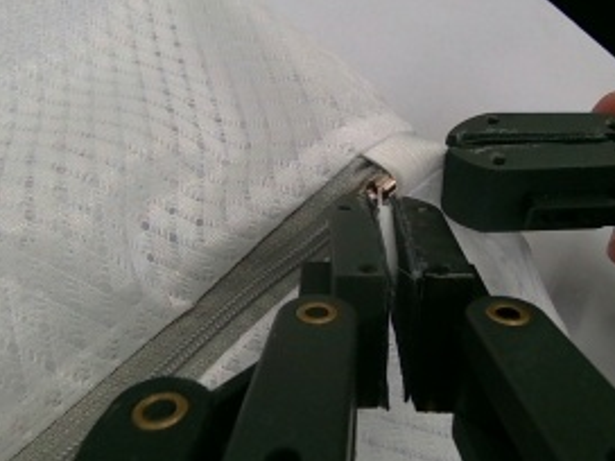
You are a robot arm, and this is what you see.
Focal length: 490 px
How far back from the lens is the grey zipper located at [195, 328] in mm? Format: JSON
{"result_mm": 111}

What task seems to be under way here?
Working a zipper

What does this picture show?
Dark gripper fingers are at the end of a grey zipper on a white mesh fabric item, while another dark gripper reaches in from the right near a white fabric tab.

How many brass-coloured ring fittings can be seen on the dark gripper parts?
Three

